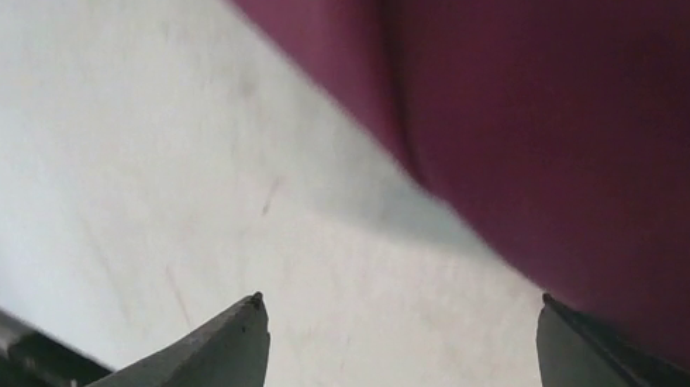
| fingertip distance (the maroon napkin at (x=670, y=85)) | 78 mm |
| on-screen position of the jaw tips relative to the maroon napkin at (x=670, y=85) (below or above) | below |
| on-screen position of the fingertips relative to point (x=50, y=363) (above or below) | above |
